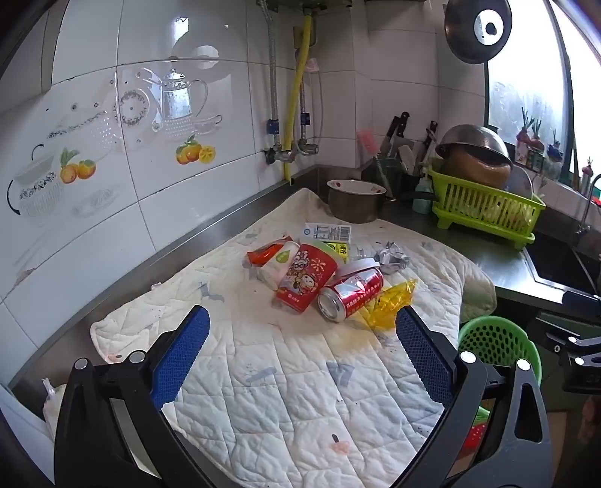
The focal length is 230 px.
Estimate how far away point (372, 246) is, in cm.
56.2
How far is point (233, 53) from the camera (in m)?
0.38
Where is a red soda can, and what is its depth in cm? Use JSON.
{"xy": [341, 298], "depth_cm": 34.2}
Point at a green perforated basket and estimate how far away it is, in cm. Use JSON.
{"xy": [487, 331], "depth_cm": 40.4}
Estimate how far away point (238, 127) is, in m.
0.48
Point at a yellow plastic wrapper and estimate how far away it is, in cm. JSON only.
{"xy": [380, 312], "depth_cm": 34.4}
